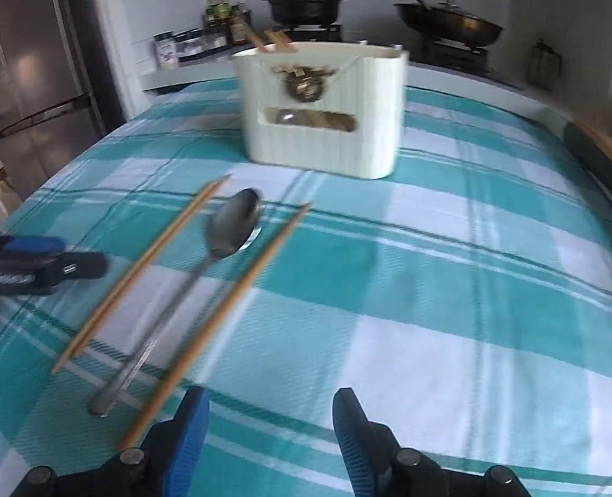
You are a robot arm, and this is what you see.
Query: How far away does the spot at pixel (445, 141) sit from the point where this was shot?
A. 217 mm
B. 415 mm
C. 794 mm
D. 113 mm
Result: B. 415 mm
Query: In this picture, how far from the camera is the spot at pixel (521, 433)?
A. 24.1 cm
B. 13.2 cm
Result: B. 13.2 cm
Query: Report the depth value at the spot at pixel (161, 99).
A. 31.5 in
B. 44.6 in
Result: A. 31.5 in
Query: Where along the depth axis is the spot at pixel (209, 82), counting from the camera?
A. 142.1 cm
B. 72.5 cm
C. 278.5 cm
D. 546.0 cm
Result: B. 72.5 cm
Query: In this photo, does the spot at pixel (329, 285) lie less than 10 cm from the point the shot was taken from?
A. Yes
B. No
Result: B. No
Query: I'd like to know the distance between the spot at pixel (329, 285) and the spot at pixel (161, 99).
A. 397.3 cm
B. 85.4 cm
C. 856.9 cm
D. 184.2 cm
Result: B. 85.4 cm
